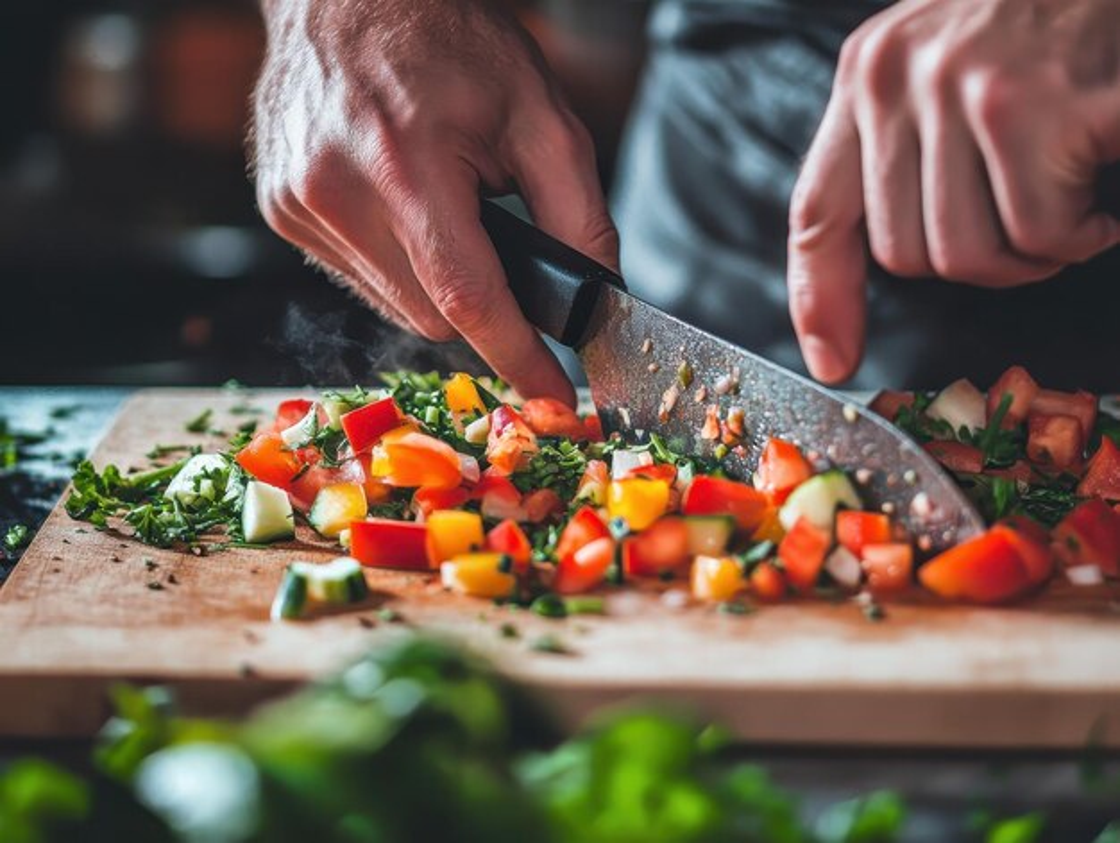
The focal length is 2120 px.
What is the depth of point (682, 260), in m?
1.06
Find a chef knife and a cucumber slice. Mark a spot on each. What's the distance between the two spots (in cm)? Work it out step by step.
Chef knife: at (714, 383), depth ≈ 75.8 cm
Cucumber slice: at (820, 500), depth ≈ 70.6 cm
Offset across the image ≈ 5.0 cm
Depth offset = 75.8 − 70.6 = 5.2 cm
Total distance = √(offset across the image² + depth offset²) = √(5.0² + 5.2²) = 7.2 cm
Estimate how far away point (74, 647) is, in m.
0.65
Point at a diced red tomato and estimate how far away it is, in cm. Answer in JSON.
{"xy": [979, 570], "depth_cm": 67.4}
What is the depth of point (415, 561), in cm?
72.0
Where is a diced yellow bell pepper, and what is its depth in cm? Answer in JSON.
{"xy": [480, 575], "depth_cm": 69.2}
